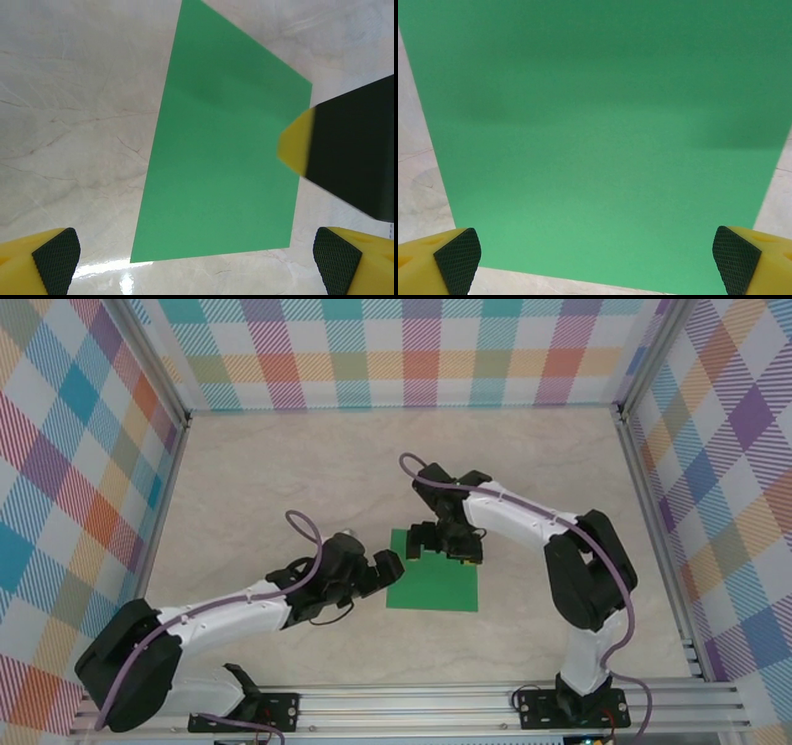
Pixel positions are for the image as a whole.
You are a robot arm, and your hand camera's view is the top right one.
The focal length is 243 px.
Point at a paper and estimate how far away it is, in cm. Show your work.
Position in the image: (601, 135)
Edges: (434, 147), (782, 147)
Span in the image = 782 - 434 = 348 px
Actual span ~ 18.9 cm
Depth = focal length * actual span / span in the image = 243 * 18.9 / 348 = 13.2 cm
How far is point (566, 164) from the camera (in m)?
0.14
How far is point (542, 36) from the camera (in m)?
0.11
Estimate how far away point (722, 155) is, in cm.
12.1
